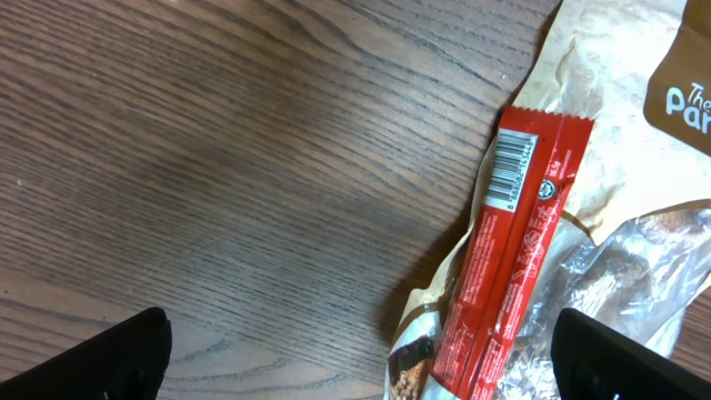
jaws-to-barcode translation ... right: 6.6 cm, then up: 2.8 cm, then forward: 7.3 cm
